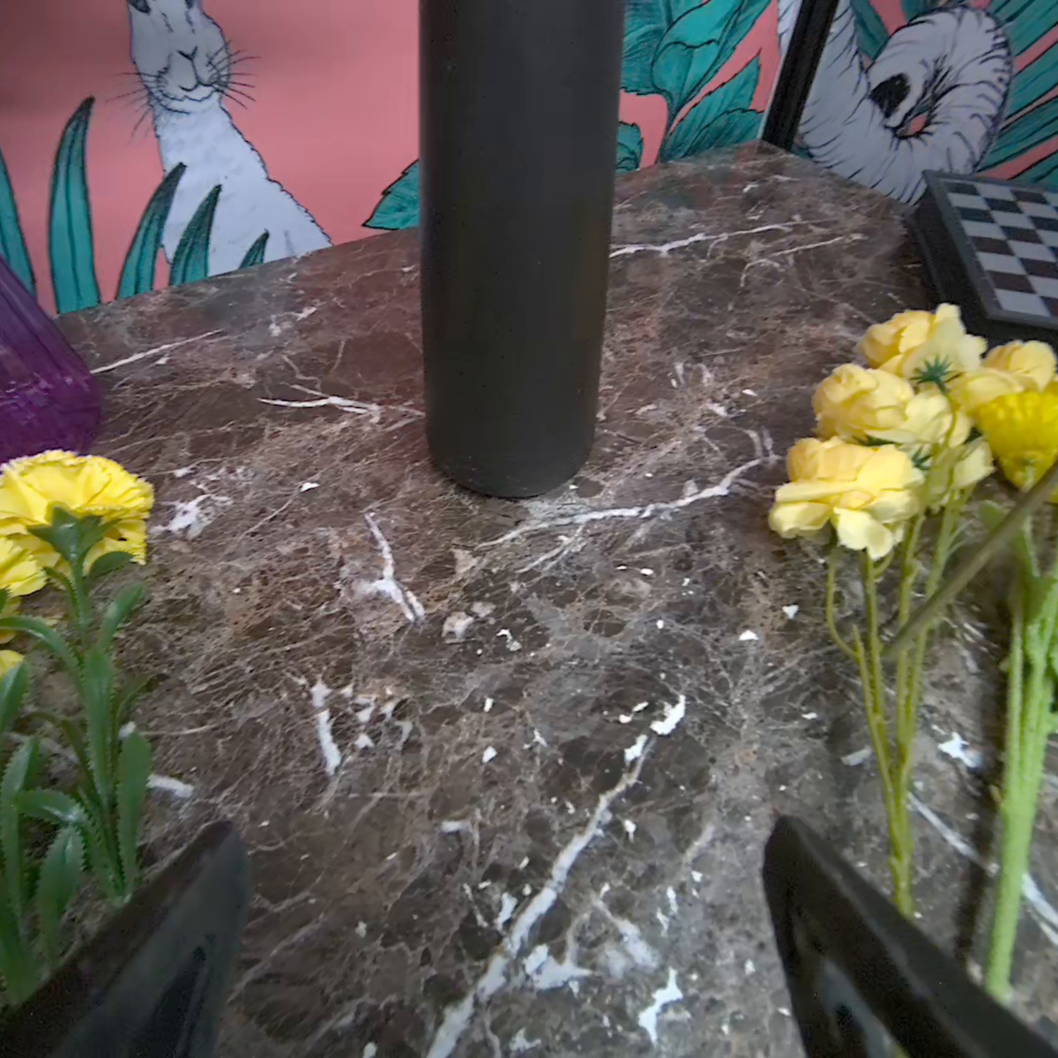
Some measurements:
Suppose a half-photo thumbnail must exclude the yellow carnation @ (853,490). Which half, left or right, should it show? left
With y measured upward from the image's bottom edge, which of the black cylinder @ (518,60) or the yellow carnation comes first when sorting by y descending? the black cylinder
If objects are stored in an array ordered by image column, with index 0 at the left, which gets index 0: the black cylinder @ (518,60) or the yellow carnation? the black cylinder
Trimming the picture strip by strip from its bottom, does the black cylinder @ (518,60) survive longer than the yellow carnation? yes
